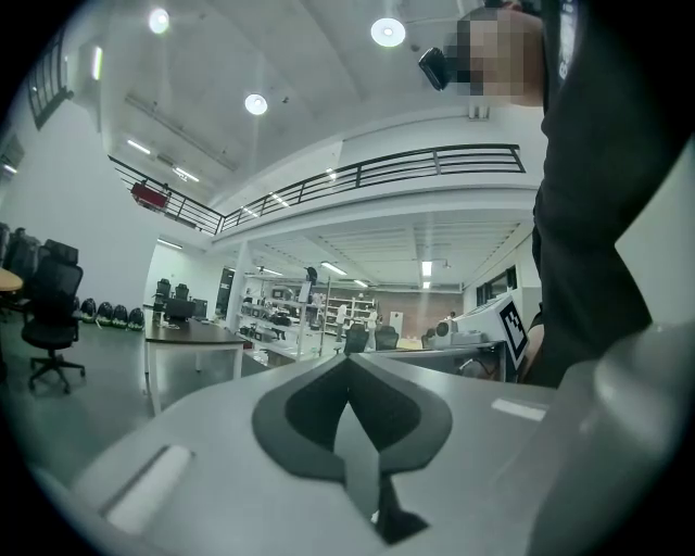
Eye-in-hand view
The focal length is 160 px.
If I'm looking through this camera, how far away is pixel column 417, row 260? Answer in meters. Reply in plain English.
=> From the lens, pixel column 417, row 260 is about 3.56 m away.
Out of pixel column 436, row 174 and pixel column 308, row 168, which is closer in? Reply in plain English.
=> Depth-wise, of pixel column 436, row 174 and pixel column 308, row 168, the nearer is pixel column 436, row 174.
Measure the straight-line distance from pixel column 402, row 207 to pixel column 214, row 268. Answer in meters. Reply in plain English.
=> Straight-line distance, pixel column 402, row 207 to pixel column 214, row 268: 6.12 m.
Is pixel column 402, row 207 set back farther from the camera than pixel column 341, row 176? Reply YES or NO.
=> NO
what depth is pixel column 214, row 268 at
Answer in meters. Reply in plain English.
=> The distance from the camera to pixel column 214, row 268 comes out to 4.82 m.
Depth to pixel column 381, row 126, please. Answer in meters. Reply in plain English.
=> From the lens, pixel column 381, row 126 is about 2.83 m away.
Checking: how far is pixel column 341, row 176 from pixel column 436, row 174? Answer in meters. Reply in plain English.
=> The 3D distance between pixel column 341, row 176 and pixel column 436, row 174 comes to 1.62 m.
